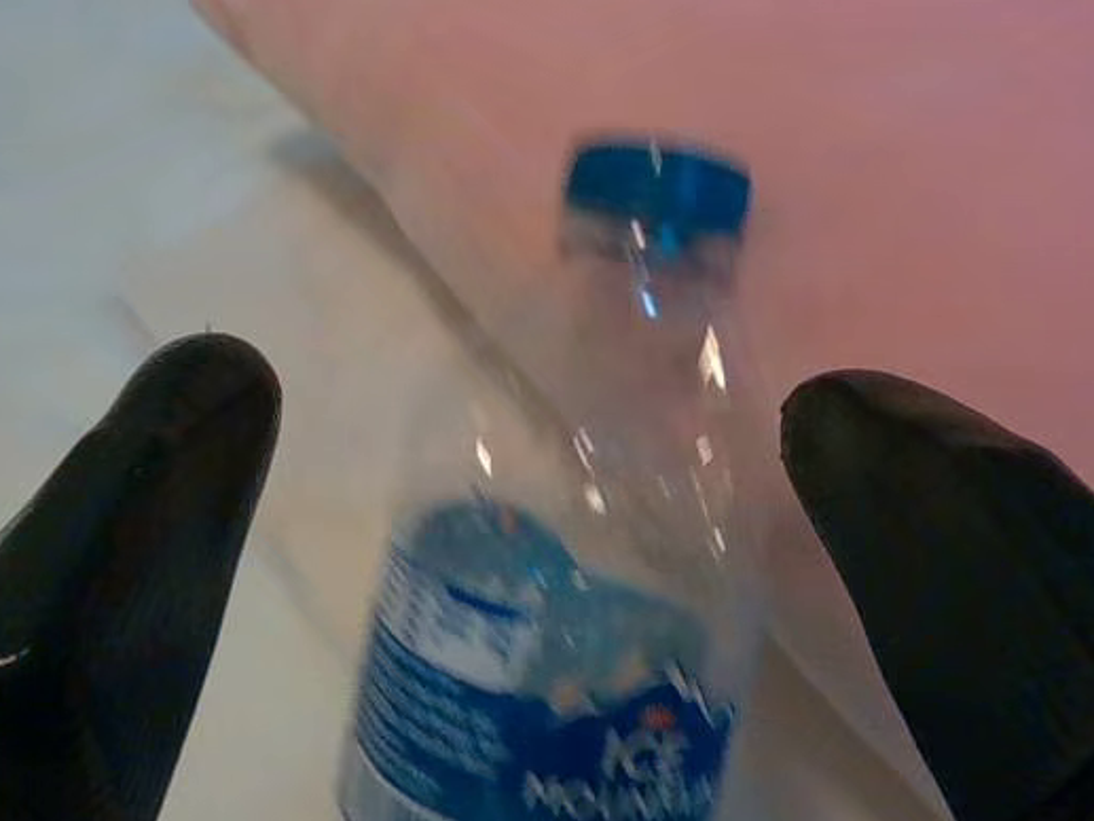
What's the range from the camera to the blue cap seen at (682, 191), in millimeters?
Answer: Somewhere near 137 mm.
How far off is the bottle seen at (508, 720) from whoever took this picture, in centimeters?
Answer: I'd estimate 12 cm.
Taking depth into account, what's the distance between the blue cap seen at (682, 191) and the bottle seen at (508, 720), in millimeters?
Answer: About 83 mm.
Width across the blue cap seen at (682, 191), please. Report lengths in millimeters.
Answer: About 16 mm across.
